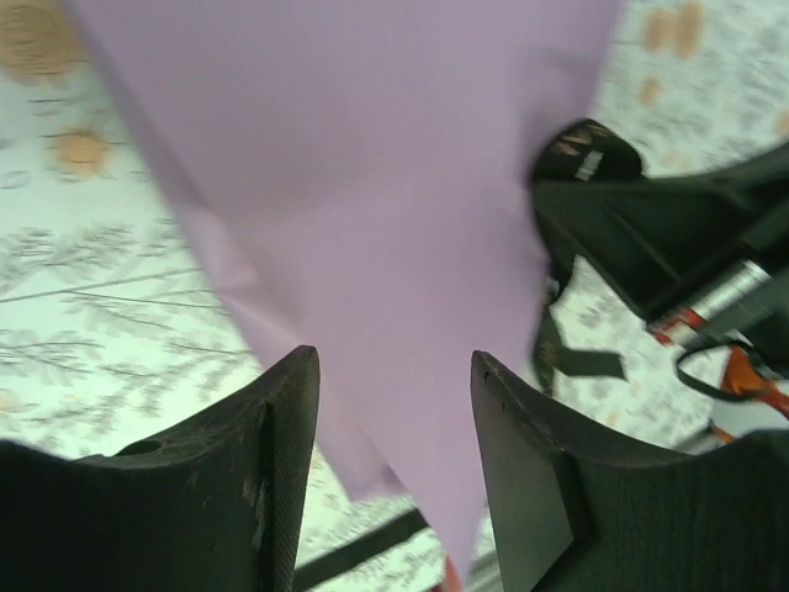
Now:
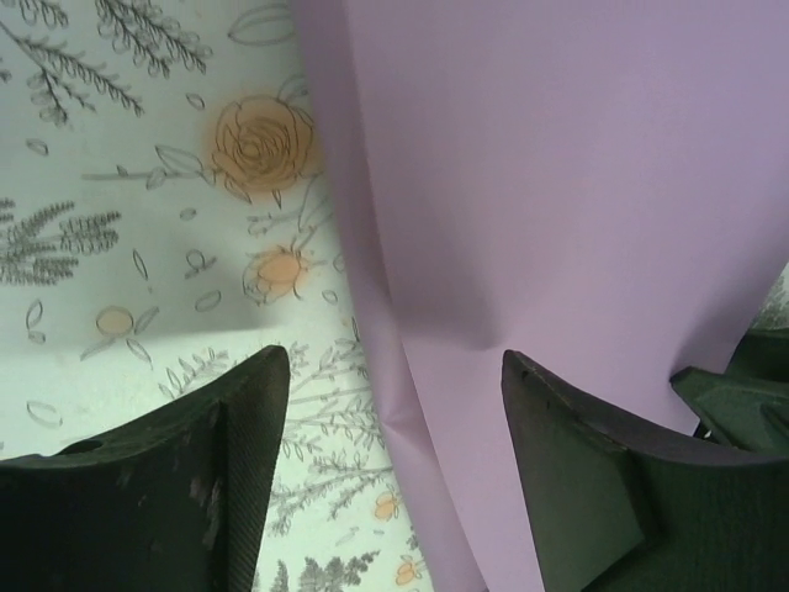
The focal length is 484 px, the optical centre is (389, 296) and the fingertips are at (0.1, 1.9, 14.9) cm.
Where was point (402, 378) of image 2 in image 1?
[229, 253]
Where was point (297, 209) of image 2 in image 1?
[83, 92]
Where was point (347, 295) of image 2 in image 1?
[157, 175]
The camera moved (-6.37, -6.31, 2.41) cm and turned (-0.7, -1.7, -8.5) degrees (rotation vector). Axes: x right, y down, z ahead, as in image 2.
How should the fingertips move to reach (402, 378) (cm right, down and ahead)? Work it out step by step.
In image 1: (229, 253)
Lens distortion: small
With the camera's turn undone = (229, 253) rotated by (0.7, 1.7, 8.5) degrees = (253, 226)
Parallax in y = 226 - 378 = -152 px
Pixels from centre = 226 - 296 = -70 px
Depth = (focal length * move down - pixels from centre * move ahead) / parallax = (484 * (-6.31) - (-70) * 2.41) / (-152) = (-3054.04 - (-168.7)) / (-152) = -2885.34 / (-152) = 19.0 cm
Right of the camera = (x - centre x) * depth / focal length = (402 - 389) * 19.0 / 484 = 0.5 cm
Down from the camera = (y - centre y) * depth / focal length = (378 - 296) * 19.0 / 484 = 3.2 cm
From the fingertips = (right, down, depth) - fingertips = (0.5, 3.2, 19.0) - (0.1, 1.9, 14.9) = (0.4, 1.3, 4.1) cm
If I closed now, would that point be between the fingertips? no
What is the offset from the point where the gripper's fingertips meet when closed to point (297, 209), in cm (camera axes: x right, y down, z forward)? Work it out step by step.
In image 1: (83, 92)
Lens distortion: small
With the camera's turn undone = (83, 92) rotated by (0.7, 1.7, 8.5) degrees = (134, 47)
Parallax in x = 134 - 297 = -163 px
Pixels from centre = 134 - 389 = -255 px
Depth = (focal length * move right - pixels from centre * move ahead) / parallax = (484 * (-6.37) - (-255) * 2.41) / (-163) = (-3083.08 - (-614.55)) / (-163) = -2468.53 / (-163) = 15.1 cm
Right of the camera = (x - centre x) * depth / focal length = (297 - 389) * 15.1 / 484 = -2.9 cm
Down from the camera = (y - centre y) * depth / focal length = (209 - 296) * 15.1 / 484 = -2.7 cm
From the fingertips = (right, down, depth) - fingertips = (-2.9, -2.7, 15.1) - (0.1, 1.9, 14.9) = (-3.0, -4.6, 0.2) cm
If I closed now, would that point be between the fingertips? no
